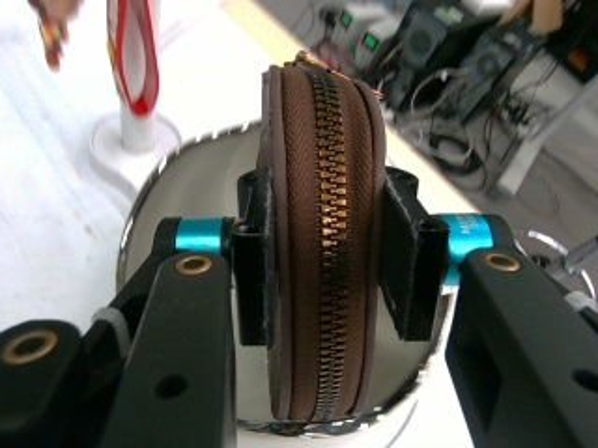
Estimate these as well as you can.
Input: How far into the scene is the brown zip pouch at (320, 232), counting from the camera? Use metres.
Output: 0.095
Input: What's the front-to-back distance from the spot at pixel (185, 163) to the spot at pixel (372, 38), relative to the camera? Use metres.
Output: 1.334
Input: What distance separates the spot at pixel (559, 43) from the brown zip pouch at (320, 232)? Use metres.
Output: 2.715
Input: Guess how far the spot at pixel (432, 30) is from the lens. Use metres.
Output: 1.317
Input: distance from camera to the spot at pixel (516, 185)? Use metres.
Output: 1.389
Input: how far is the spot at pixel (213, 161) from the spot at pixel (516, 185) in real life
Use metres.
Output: 1.446
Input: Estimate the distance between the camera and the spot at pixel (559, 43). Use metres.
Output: 2.204
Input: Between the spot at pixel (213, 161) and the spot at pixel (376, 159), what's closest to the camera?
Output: spot at pixel (376, 159)
